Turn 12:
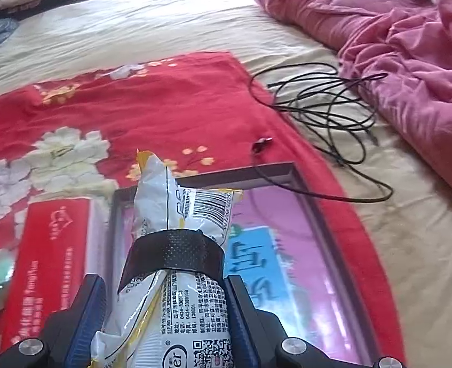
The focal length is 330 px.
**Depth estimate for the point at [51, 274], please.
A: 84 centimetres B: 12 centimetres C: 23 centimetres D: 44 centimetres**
C

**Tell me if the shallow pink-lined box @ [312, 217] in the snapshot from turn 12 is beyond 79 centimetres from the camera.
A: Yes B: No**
B

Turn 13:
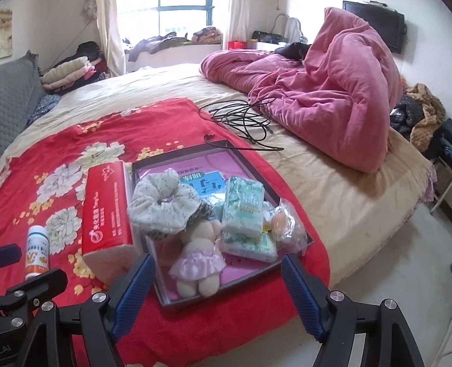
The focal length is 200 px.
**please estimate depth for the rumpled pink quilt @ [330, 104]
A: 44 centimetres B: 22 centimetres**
A

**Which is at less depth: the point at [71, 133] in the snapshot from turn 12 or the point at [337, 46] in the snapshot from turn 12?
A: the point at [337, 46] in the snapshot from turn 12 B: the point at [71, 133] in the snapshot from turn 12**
B

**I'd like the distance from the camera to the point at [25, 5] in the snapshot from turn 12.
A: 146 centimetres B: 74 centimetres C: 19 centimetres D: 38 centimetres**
A

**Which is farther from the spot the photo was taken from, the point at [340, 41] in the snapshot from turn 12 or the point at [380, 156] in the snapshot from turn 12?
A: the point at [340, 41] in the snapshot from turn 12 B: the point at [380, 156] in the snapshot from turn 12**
A

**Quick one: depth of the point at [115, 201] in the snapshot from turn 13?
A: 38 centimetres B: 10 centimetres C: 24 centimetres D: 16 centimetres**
C

